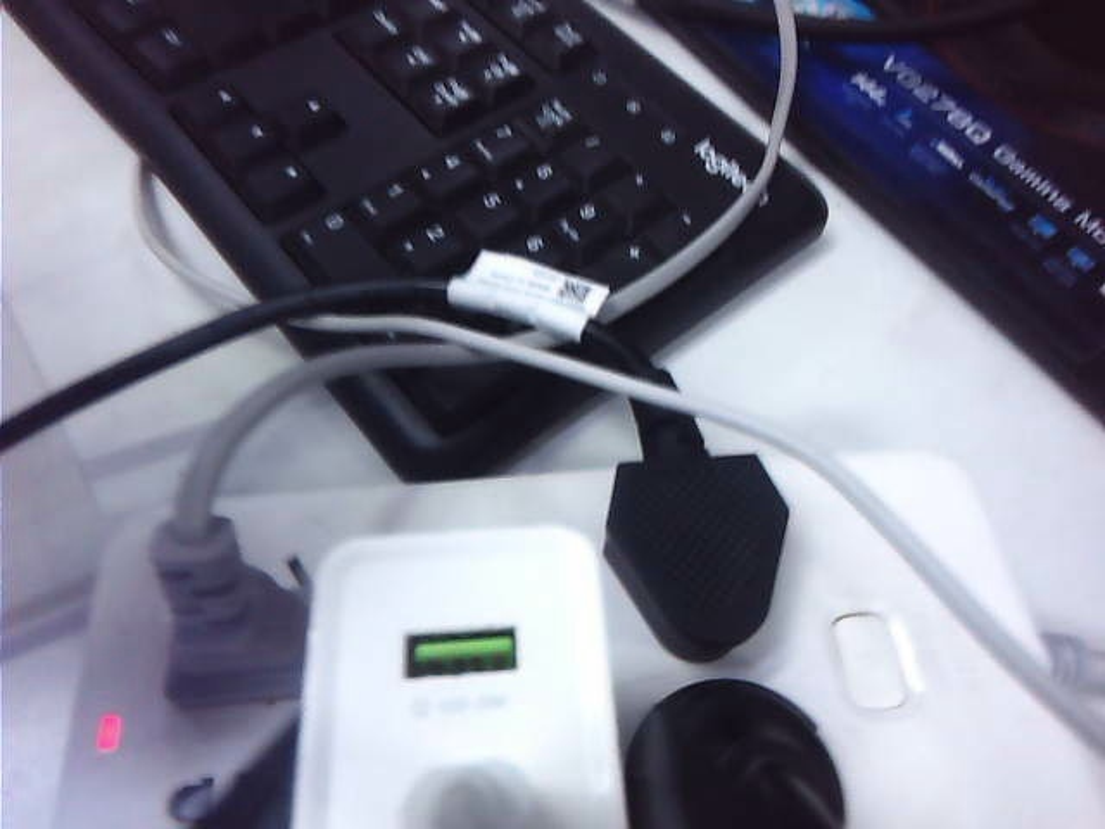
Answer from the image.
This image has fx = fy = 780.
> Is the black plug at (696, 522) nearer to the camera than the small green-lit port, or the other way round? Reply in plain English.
That would be the small green-lit port.
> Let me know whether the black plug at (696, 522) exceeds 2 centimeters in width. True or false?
True
